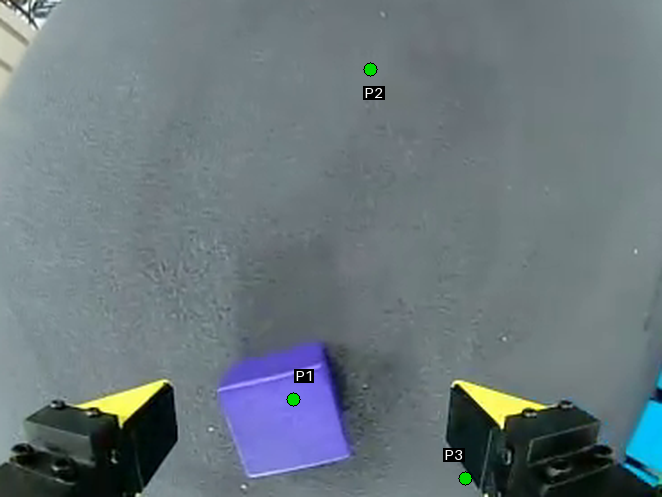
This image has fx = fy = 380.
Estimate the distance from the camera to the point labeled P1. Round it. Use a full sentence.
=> The point labeled P1 is at a depth of 9cm.
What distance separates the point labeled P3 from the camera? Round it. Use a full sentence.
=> The photo places the point labeled P3 at a depth of 12cm.
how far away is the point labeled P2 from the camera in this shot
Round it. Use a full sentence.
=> Along the camera's viewing axis, the point labeled P2 is 12cm out.
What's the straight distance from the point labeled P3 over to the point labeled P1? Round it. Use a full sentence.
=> From the point labeled P3 to the point labeled P1 it is 8cm.
